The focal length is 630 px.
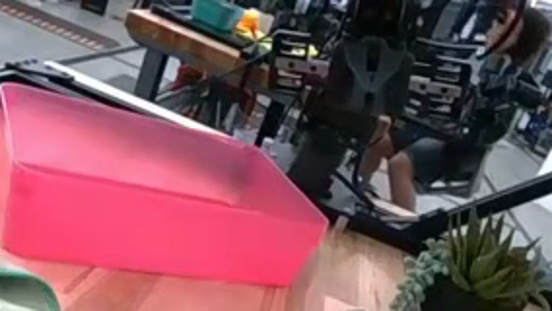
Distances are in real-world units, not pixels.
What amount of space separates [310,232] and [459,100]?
178mm

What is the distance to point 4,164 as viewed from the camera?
1.543 ft

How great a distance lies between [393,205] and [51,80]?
17.34 inches

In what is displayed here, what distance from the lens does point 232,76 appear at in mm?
1797

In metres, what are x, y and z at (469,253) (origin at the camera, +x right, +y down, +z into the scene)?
(0.176, 0.089, 0.555)

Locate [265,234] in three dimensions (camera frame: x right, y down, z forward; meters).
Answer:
(-0.008, 0.064, 0.507)

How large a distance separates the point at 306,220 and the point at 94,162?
22.0 cm

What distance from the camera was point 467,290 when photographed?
1.771ft

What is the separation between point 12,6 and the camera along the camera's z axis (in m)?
4.370

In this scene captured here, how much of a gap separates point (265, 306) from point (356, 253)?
0.690 feet

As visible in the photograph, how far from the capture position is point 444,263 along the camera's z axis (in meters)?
0.560

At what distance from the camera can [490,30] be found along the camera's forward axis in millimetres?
593

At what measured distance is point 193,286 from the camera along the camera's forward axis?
1.606ft

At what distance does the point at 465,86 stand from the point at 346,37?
0.126 metres

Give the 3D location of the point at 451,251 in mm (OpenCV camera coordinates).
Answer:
(163, 89, 567)

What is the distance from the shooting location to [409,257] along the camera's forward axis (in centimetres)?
72.9

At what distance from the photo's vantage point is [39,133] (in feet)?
1.981
